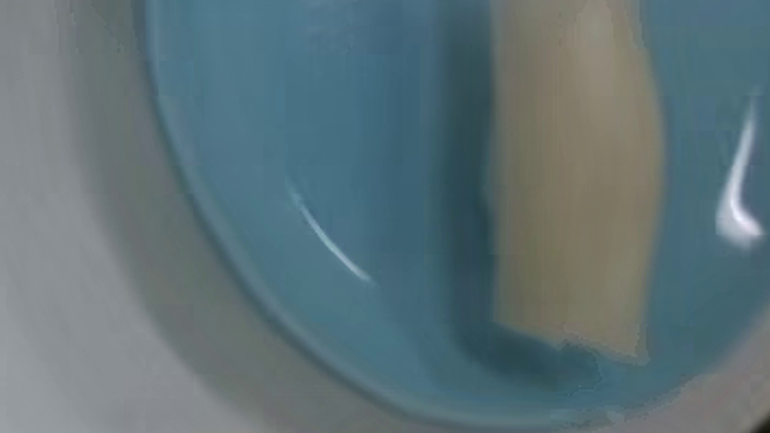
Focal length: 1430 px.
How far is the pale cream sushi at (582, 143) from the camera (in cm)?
37.4
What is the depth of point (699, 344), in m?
0.399
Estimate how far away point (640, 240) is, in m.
0.359
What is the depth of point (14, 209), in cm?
33.0
